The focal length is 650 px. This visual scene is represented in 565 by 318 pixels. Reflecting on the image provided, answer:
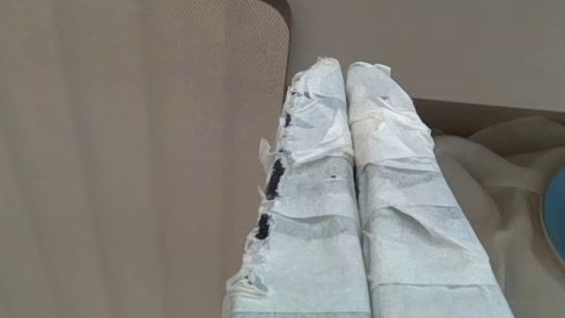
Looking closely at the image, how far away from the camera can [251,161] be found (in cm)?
38.4

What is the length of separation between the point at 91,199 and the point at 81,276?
96mm

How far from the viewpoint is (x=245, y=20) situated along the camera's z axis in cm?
30.9

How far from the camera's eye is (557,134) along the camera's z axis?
2.637 ft

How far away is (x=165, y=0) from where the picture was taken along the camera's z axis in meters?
0.303

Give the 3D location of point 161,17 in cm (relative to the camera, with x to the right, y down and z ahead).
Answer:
(-5.8, -6.8, 30.9)

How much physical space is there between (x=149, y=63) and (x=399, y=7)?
0.422 ft

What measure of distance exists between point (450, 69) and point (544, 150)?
0.477 meters

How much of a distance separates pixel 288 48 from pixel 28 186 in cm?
20.0

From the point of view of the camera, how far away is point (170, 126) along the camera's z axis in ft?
1.193

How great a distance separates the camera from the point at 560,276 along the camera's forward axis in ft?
2.102

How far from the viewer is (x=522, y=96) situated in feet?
1.174

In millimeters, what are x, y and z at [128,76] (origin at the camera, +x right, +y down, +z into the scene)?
(-81, -44, 339)

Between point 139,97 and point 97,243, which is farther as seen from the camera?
point 97,243

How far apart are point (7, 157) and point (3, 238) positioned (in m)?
0.089

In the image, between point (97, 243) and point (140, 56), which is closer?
point (140, 56)

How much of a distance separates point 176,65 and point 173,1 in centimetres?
3.9

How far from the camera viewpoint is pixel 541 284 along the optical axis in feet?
2.108

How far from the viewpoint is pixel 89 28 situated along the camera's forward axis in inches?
12.47

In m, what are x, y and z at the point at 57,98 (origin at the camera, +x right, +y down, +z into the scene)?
(-0.123, -0.033, 0.353)
